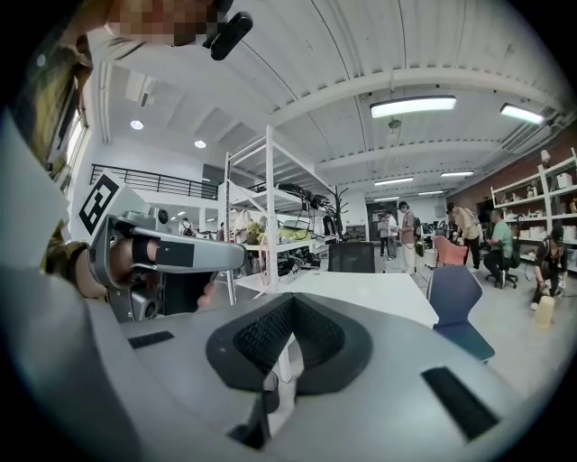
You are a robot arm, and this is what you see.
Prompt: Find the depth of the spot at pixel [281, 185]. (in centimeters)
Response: 145.7 centimeters

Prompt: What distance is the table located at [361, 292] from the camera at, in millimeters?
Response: 689 millimeters

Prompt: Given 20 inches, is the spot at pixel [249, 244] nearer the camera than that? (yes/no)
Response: No

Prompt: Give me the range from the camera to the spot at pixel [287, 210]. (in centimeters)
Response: 195.6 centimeters

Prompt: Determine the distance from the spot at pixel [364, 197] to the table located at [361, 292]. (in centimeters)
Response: 558.0 centimeters

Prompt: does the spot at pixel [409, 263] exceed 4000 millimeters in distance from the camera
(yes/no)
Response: No

